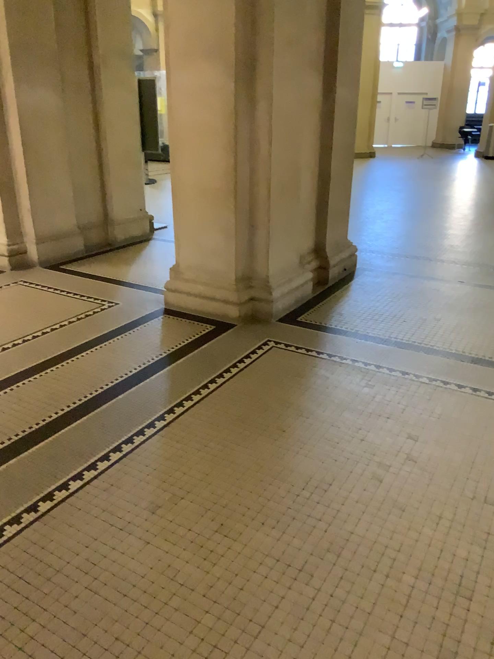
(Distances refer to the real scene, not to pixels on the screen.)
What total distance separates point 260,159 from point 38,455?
97.4 inches

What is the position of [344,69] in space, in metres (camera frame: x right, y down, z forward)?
(0.82, -2.11, 4.56)

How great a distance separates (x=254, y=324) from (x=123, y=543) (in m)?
2.23

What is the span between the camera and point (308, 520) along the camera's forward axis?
6.97 feet

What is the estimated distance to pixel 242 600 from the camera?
1.77 metres

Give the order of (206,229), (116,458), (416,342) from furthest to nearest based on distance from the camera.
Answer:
(206,229) → (416,342) → (116,458)

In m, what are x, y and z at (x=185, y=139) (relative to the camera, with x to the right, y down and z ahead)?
(-0.44, -1.32, 3.92)

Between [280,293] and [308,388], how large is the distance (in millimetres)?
1325

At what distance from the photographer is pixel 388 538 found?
6.68 feet

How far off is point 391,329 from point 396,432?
1.38 m

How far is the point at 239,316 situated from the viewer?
13.4 feet

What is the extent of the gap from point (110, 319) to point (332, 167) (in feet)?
7.15

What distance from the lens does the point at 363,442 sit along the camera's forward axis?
2.62m

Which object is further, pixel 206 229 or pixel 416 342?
pixel 206 229

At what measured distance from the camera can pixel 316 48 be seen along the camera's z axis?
4012 millimetres

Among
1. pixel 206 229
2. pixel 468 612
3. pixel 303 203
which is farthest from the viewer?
pixel 303 203

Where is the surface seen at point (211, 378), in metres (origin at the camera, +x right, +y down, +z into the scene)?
(-0.21, 0.33, 3.22)

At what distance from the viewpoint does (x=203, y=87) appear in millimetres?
3725

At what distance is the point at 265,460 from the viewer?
2484 mm

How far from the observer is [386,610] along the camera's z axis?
1738 mm

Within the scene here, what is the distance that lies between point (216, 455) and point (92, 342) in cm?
155

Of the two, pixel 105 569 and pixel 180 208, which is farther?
pixel 180 208

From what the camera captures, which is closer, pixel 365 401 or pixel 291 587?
pixel 291 587
